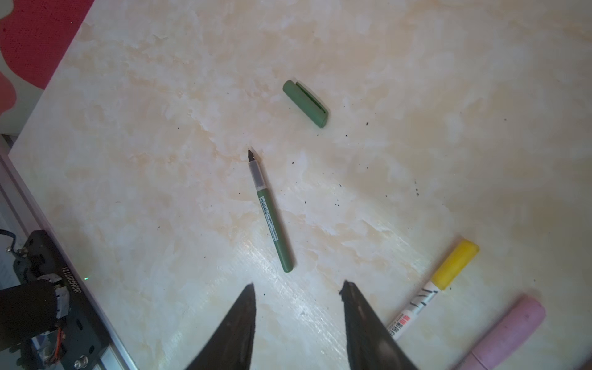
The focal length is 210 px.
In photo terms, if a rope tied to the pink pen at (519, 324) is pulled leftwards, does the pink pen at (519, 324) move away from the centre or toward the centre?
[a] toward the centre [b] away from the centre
[a] toward the centre
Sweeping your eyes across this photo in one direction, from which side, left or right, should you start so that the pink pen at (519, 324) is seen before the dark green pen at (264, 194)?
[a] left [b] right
[b] right
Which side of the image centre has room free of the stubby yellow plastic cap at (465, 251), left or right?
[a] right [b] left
[b] left
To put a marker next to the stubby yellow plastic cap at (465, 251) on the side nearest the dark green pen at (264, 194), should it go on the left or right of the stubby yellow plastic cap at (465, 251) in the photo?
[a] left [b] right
[a] left
